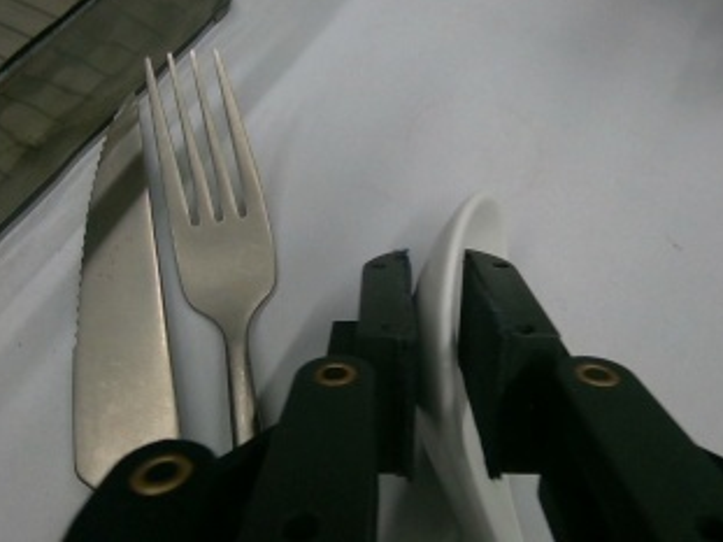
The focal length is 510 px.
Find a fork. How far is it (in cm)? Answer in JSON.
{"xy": [222, 236], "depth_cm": 12.7}
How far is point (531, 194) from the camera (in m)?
0.139
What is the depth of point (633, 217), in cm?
13.7
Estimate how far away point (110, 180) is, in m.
0.127
